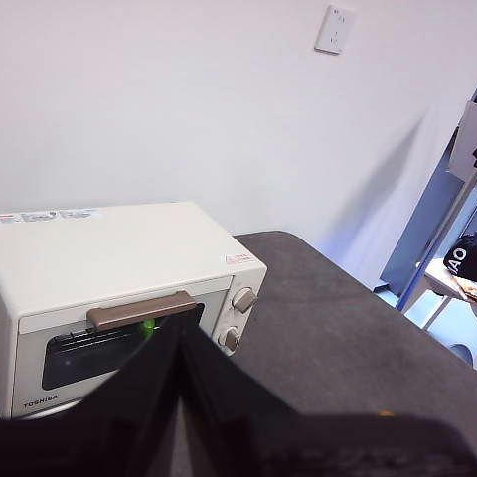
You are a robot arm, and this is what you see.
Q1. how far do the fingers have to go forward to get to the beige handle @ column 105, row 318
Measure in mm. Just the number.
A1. 331

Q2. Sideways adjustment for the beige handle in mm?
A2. left: 82

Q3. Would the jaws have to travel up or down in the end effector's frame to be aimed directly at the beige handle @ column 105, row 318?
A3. down

